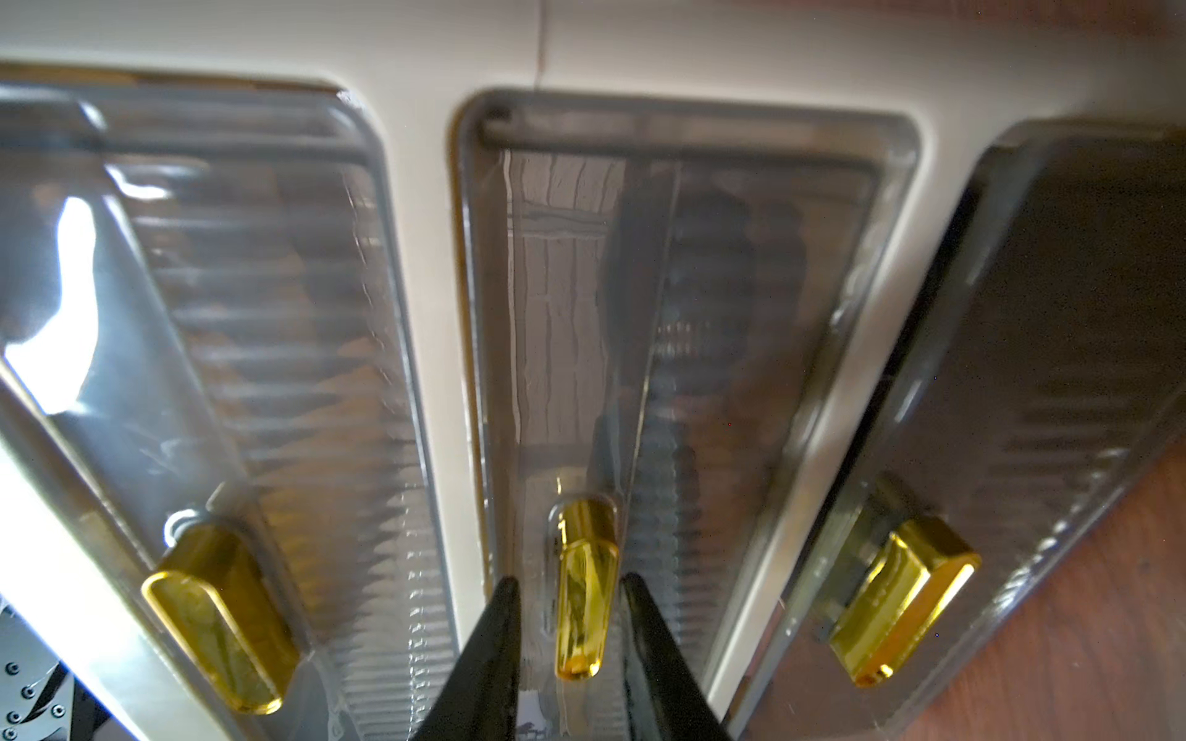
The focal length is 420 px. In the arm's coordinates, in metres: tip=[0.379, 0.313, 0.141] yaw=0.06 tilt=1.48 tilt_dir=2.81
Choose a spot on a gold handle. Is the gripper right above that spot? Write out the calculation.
Gold handle: pixel (924, 564)
Where the gripper would land: (578, 602)
Gap right in the picture ~ 0.011 m
Gap up in the picture ~ 0.010 m
Picture right, in the arm's axes = (cos(yaw), sin(yaw)) = (cos(0.06), sin(0.06)) = (0.998, 0.060)
Picture up, in the arm's axes = (-sin(yaw), cos(yaw)) = (-0.060, 0.998)
Move = gap right * picture right + gap up * picture up = 0.011 * (0.998, 0.060) + 0.010 * (-0.060, 0.998) = (0.010, 0.011) m
New position = tip + move = (0.379, 0.313) + (0.010, 0.011) = (0.389, 0.324) m
Length of the move = sqrt(0.010**2 + 0.011**2) = 0.015 m
Lined up (within 0.02 m)? 0.015 < 0.02, so yes
